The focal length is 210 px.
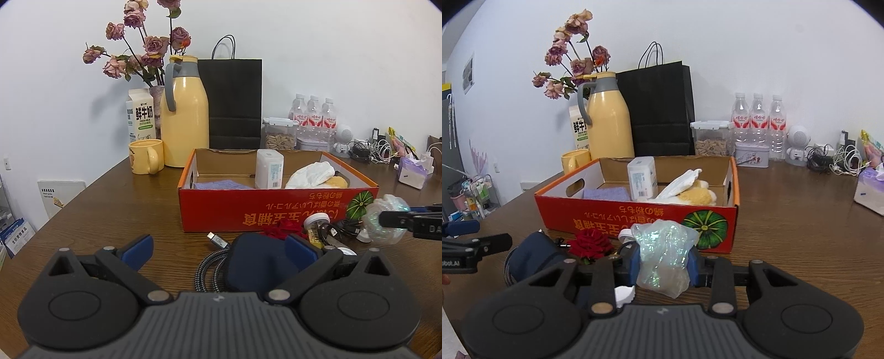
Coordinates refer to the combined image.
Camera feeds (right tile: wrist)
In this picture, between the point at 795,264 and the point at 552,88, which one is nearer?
the point at 795,264

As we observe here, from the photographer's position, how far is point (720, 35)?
52.9 centimetres

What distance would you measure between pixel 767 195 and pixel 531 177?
1.346 m

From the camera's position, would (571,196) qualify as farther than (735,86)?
No

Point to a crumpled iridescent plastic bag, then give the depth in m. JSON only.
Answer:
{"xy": [663, 254], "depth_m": 0.132}

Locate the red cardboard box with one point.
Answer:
[635, 218]

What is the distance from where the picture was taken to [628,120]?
0.595 m

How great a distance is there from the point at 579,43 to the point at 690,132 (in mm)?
686

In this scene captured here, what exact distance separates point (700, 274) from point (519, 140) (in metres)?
1.424

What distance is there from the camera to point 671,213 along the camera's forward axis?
0.815 feet

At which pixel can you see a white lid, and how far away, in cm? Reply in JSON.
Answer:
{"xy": [624, 294], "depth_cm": 19.2}

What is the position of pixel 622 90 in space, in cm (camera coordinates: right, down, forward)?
(-14.2, -38.0, 64.0)

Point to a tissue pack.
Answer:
(870, 191)

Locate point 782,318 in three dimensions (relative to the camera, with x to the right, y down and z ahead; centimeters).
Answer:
(3.5, 3.5, 4.6)

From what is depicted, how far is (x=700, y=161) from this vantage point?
0.442 meters

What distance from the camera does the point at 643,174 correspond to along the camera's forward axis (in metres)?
0.365

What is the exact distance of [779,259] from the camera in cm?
23.3

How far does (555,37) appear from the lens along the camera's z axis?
472 millimetres

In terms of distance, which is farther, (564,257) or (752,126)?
(752,126)

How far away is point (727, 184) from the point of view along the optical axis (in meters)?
0.405

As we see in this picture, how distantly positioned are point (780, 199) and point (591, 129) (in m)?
0.538
